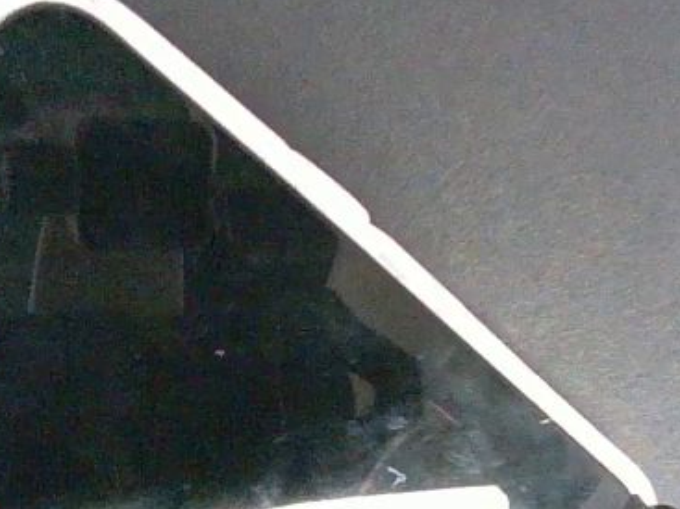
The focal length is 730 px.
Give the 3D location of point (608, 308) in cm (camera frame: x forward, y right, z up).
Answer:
(15.0, 5.3, -1.1)

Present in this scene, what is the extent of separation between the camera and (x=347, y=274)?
0.120 metres

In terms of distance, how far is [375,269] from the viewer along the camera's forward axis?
0.122m

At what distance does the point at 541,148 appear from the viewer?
142 mm

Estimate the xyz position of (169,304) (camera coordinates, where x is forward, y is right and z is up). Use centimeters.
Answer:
(11.1, -2.6, -0.8)

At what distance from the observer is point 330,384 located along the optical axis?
0.121 m

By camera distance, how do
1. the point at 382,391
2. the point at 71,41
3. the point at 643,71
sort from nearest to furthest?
the point at 71,41, the point at 382,391, the point at 643,71

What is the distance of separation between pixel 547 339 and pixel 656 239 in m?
0.031

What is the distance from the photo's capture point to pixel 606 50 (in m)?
0.145

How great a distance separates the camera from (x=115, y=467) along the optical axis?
0.360 feet

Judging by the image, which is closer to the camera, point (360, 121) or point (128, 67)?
point (128, 67)

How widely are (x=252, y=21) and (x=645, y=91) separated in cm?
7.8

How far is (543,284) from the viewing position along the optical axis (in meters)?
0.145

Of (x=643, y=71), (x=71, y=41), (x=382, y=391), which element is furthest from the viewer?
(x=643, y=71)

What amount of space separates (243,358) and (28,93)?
0.051 meters

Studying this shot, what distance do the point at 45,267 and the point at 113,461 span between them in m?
0.032

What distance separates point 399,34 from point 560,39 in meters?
0.032

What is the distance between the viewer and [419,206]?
0.136 metres

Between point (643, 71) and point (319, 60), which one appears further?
point (643, 71)

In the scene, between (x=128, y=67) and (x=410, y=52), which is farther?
(x=410, y=52)

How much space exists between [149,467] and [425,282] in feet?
0.181

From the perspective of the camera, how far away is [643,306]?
153 mm

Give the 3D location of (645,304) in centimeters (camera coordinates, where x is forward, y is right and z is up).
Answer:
(15.3, 6.2, -1.0)
